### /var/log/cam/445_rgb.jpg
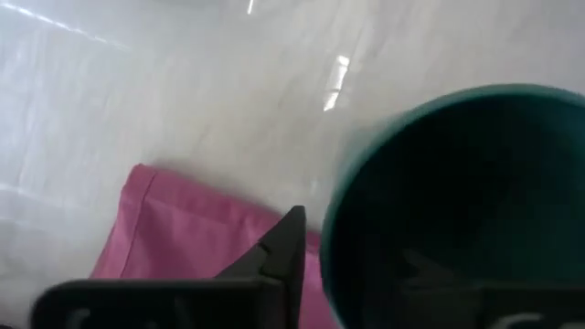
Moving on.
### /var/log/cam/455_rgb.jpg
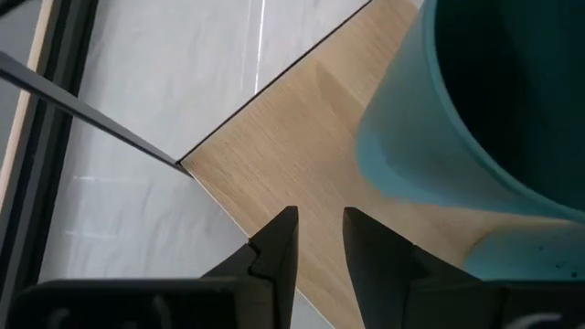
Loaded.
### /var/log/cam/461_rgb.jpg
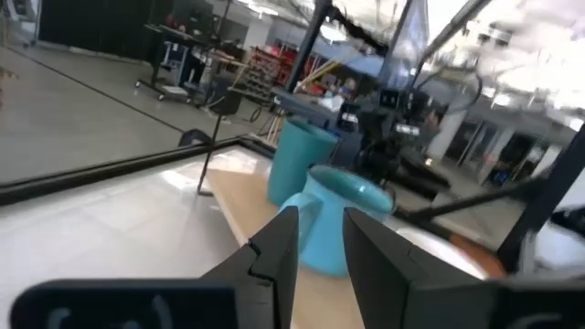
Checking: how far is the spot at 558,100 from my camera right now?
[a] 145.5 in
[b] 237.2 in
a
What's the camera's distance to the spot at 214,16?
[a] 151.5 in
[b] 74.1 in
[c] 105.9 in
a
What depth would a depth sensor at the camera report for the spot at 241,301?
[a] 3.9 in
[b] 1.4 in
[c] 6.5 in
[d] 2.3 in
b
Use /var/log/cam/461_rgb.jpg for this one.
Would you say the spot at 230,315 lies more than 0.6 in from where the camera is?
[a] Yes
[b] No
a
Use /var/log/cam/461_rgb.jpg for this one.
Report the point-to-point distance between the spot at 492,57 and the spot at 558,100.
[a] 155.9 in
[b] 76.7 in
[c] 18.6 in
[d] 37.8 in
d
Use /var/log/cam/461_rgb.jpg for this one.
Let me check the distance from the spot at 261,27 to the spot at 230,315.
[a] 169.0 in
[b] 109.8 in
a
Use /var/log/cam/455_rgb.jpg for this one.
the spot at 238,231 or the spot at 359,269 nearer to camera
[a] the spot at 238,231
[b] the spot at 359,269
b
